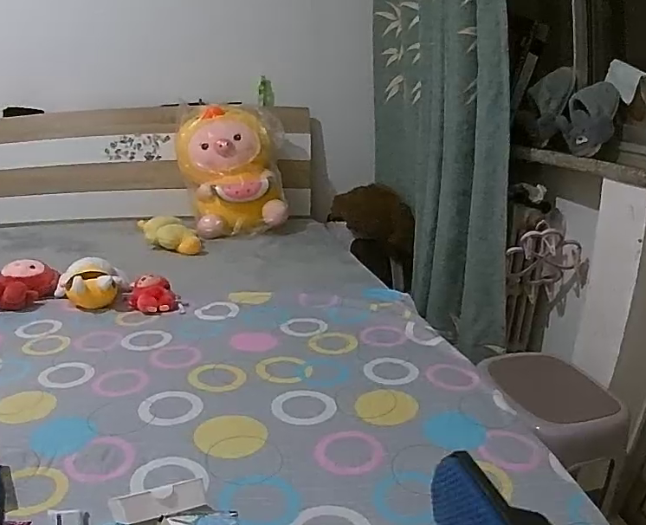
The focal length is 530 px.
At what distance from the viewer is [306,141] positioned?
7.358 ft

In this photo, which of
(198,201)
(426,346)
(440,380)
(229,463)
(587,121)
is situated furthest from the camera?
(198,201)

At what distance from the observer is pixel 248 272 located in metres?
1.550

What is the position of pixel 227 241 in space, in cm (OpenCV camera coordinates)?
(-33.9, -7.7, 188.2)

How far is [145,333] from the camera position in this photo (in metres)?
1.086

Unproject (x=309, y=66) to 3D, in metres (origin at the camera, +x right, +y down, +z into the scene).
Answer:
(-0.034, -0.853, 2.220)

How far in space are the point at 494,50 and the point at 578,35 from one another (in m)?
0.325

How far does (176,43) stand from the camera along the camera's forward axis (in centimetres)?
208.9

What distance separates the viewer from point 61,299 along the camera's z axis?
125.1 centimetres

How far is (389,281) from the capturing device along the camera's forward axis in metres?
1.972

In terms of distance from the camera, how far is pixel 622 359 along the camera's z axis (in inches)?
41.12

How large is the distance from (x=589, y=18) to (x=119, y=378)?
1546 mm

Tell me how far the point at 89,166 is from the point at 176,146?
402mm

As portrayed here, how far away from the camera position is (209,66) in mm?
2142

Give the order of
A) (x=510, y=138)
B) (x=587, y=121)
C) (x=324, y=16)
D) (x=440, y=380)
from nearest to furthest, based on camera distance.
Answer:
(x=440, y=380)
(x=587, y=121)
(x=510, y=138)
(x=324, y=16)

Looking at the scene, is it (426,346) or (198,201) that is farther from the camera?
(198,201)

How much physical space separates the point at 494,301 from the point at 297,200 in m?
1.100

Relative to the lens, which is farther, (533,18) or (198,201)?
(198,201)

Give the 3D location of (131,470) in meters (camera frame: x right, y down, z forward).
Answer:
(-0.249, 0.276, 0.635)

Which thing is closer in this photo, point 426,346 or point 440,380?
point 440,380

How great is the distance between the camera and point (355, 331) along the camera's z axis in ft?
3.749

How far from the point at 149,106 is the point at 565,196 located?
1.660m

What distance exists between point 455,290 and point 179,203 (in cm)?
121.6
